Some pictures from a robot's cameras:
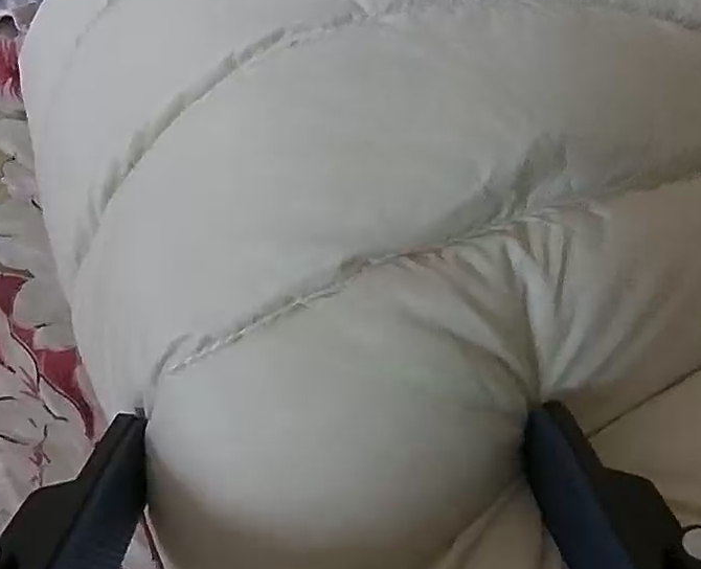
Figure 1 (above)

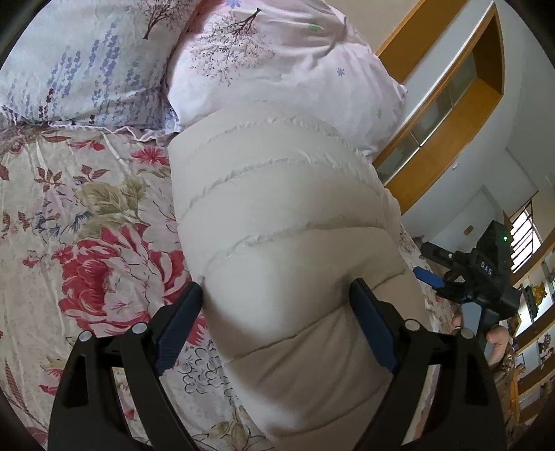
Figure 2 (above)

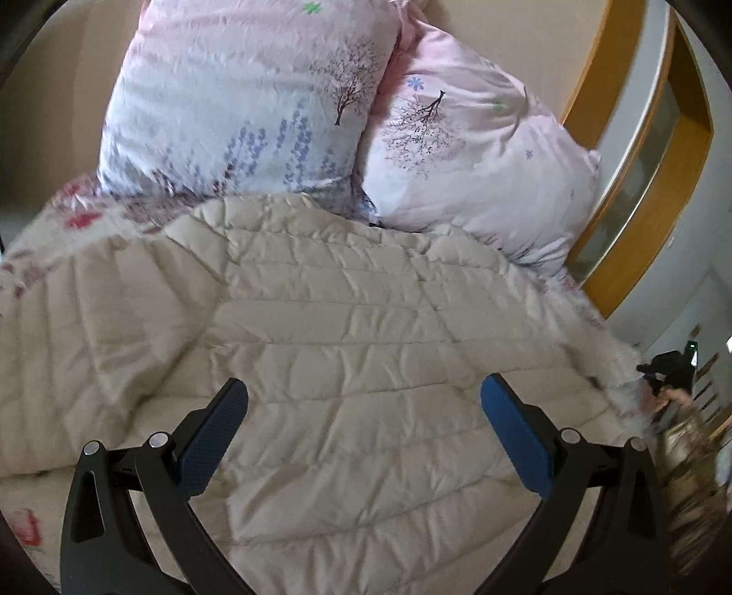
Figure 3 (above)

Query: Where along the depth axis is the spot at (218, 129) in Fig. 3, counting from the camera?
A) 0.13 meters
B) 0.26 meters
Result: B
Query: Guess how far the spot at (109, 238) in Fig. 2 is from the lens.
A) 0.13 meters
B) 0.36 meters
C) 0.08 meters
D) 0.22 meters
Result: A
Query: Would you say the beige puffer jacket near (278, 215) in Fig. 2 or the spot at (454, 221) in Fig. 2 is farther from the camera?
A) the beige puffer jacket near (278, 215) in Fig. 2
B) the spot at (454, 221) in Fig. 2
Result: B
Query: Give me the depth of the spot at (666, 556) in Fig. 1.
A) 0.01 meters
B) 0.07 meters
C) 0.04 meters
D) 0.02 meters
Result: B
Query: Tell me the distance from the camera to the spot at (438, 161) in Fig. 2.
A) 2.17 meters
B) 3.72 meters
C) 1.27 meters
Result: C
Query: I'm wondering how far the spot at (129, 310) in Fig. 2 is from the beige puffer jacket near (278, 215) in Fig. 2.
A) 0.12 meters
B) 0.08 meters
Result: A
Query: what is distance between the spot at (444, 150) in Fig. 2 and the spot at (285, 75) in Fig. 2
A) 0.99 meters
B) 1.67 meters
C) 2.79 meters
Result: B
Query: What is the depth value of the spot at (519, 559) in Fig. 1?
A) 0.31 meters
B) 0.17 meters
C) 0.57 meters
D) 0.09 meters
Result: D
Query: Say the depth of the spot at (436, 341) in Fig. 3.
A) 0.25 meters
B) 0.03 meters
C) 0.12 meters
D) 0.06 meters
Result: A
